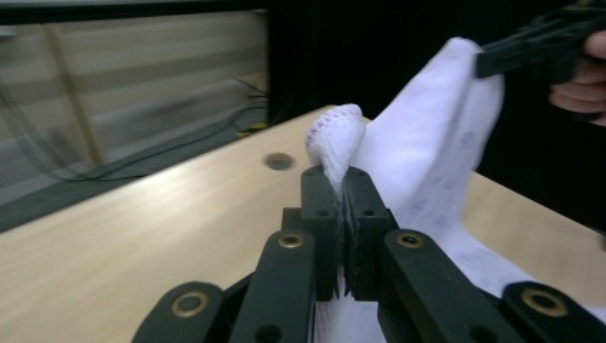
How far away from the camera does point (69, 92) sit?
1.169 meters

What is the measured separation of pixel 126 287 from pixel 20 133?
1.194 m

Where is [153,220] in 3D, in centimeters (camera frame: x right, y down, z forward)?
(-18.3, 6.0, 37.7)

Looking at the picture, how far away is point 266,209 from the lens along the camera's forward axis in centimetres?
41.3

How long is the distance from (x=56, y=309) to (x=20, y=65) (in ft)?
3.730

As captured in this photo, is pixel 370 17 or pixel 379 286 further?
pixel 370 17

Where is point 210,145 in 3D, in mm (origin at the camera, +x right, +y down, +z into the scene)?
(-488, -141, 1638)

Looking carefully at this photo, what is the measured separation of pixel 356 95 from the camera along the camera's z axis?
49.96 inches

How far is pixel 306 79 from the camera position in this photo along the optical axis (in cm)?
136.1

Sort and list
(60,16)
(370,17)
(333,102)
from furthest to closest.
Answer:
(333,102), (370,17), (60,16)

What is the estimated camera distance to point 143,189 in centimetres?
41.8

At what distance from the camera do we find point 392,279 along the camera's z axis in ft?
0.213

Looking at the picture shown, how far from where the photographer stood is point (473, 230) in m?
0.423

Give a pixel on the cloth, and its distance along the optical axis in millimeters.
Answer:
[333,140], 118 millimeters

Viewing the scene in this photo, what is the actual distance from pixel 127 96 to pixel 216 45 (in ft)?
1.682

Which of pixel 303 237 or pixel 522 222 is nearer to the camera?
pixel 303 237

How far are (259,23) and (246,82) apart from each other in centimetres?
49.0

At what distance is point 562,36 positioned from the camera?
26.0 centimetres
